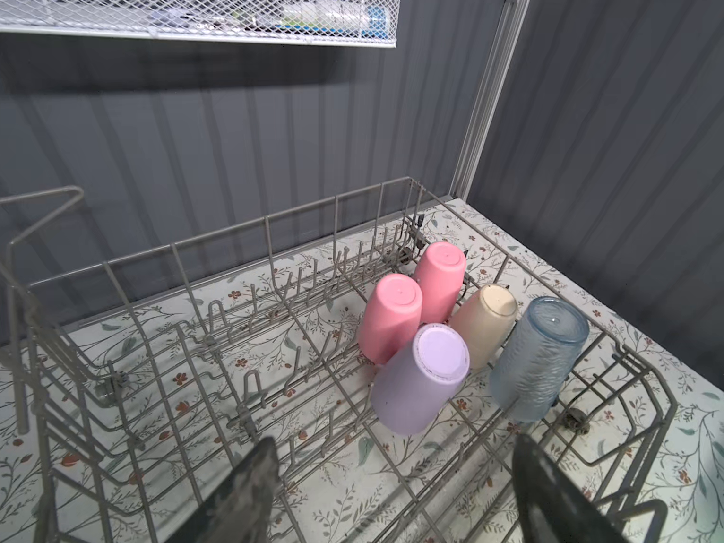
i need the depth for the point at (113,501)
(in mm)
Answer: 356 millimeters
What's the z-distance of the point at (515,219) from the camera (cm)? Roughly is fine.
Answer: 78 centimeters
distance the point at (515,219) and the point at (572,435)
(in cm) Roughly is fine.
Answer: 50 centimeters
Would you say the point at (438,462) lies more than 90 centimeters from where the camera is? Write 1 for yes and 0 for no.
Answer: 0
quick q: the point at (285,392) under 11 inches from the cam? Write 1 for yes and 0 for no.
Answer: 0
